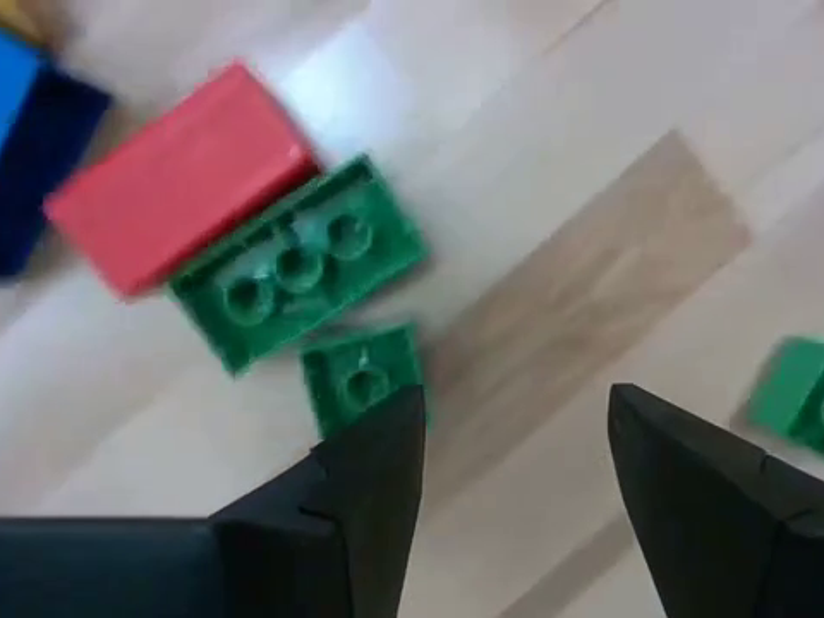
If you numbered the red block @ <182, 179> and the small green block @ <363, 375> from right to left, which would get number 1: the red block @ <182, 179> or the small green block @ <363, 375>?
The small green block
In a horizontally flipped copy of this photo, which side would the small green block @ <363, 375> be on compared with the red block @ <182, 179>, left or right?
Left
Which sideways error, left or right from the camera's view, does the longer green block @ <301, 261> have when the gripper is the reference?
Left
